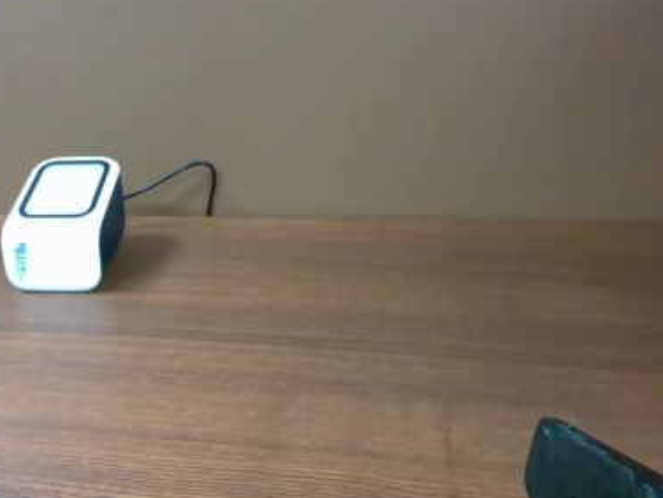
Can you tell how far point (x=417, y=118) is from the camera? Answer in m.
About 0.584 m from the camera.

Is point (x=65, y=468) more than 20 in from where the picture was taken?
nope

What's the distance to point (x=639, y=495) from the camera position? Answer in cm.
Close to 7.5 cm.

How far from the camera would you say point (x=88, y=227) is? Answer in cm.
Somewhere near 46.6 cm.

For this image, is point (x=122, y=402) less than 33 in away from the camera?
yep

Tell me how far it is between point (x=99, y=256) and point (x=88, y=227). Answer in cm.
The distance is about 2.6 cm.

